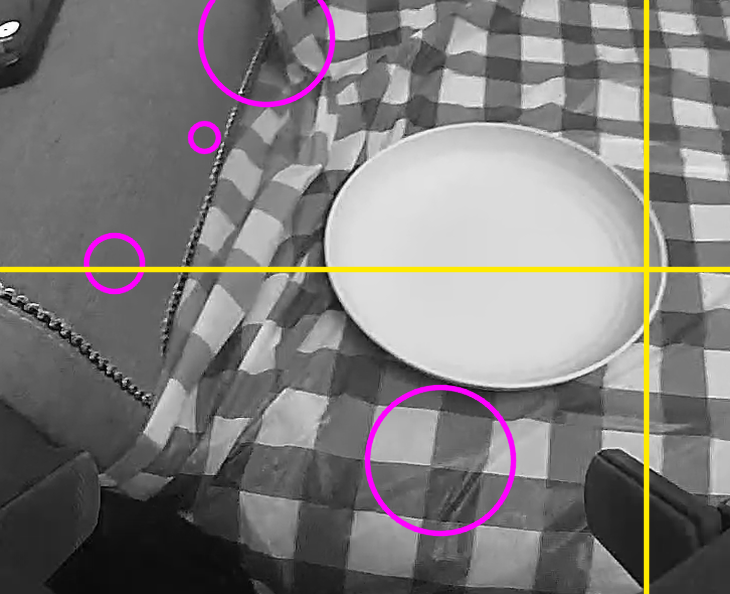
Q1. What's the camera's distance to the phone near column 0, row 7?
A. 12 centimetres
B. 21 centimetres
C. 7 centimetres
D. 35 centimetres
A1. D.

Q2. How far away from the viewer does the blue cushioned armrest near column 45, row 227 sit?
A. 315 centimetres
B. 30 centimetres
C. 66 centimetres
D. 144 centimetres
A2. B.

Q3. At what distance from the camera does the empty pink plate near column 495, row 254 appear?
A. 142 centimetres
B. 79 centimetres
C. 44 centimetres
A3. C.

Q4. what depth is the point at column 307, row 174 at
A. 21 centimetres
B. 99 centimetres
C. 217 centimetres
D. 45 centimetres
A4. D.

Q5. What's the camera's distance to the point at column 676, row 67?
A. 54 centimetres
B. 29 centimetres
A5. A.

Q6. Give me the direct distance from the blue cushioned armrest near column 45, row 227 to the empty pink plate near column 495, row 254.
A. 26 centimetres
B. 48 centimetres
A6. A.

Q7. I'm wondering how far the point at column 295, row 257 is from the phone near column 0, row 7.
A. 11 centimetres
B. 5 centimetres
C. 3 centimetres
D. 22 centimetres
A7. D.

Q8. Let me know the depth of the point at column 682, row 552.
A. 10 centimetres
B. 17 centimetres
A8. A.

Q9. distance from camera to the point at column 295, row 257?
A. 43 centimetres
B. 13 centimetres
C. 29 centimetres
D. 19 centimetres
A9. A.

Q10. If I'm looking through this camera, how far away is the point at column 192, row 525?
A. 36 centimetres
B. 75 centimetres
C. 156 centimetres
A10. A.

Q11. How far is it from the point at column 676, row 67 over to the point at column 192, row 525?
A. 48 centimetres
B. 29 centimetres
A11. A.

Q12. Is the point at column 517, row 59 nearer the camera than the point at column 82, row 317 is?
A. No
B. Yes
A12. A.

